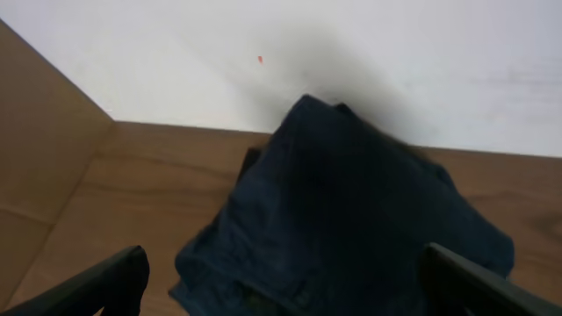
Q1. Find which of the spot at pixel <273, 85> and the spot at pixel <421, 190> lies farther from the camera.
a) the spot at pixel <273, 85> b) the spot at pixel <421, 190>
A1. a

Q2. Determine whether the spot at pixel <232, 265> or the spot at pixel <158, 257> is closer to the camera.
a) the spot at pixel <158, 257> b) the spot at pixel <232, 265>
A2. b

Q3. What distance is the spot at pixel <39, 95> from the camera at?
a) 10.8 cm b) 85.7 cm c) 21.5 cm d) 42.9 cm
A3. d

Q4. Estimate the camera's range to the spot at pixel <48, 95>.
a) 10.3 cm b) 21.4 cm c) 44.2 cm
A4. c

Q5. Find the distance between the spot at pixel <54, 124> and the camera.
a) 45.7 cm b) 6.3 cm c) 23.6 cm d) 12.2 cm
A5. a

